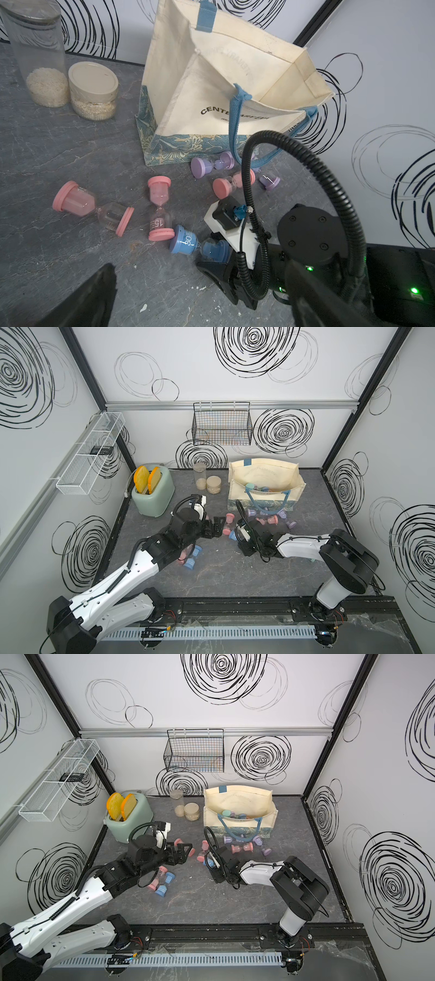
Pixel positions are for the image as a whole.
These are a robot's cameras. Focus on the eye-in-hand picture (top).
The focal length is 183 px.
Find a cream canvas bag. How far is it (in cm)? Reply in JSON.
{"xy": [209, 98], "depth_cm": 29.0}
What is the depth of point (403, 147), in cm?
50.2
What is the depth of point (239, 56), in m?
0.395
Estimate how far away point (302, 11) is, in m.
0.598
